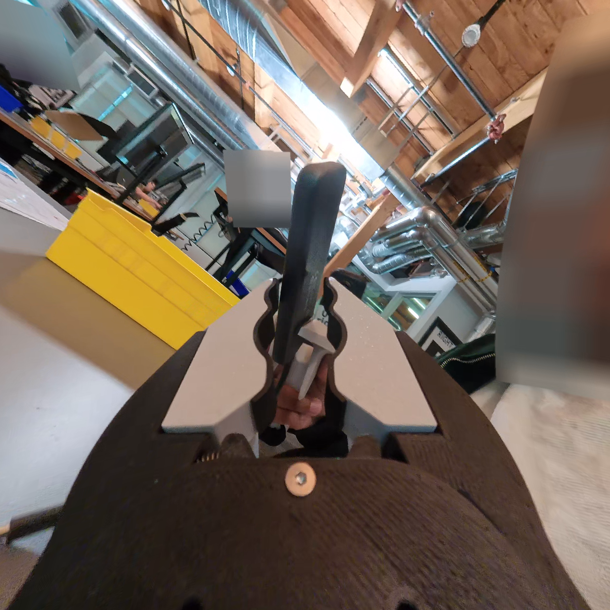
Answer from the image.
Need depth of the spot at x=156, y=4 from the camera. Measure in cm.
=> Approximately 410.5cm.
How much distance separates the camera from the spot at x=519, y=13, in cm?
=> Approximately 174.5cm.
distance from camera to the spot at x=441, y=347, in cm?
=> Approximately 90.4cm.
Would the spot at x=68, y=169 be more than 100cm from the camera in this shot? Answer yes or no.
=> Yes.
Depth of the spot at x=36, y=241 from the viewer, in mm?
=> Approximately 347mm.
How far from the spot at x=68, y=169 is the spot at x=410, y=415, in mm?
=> Approximately 3053mm.
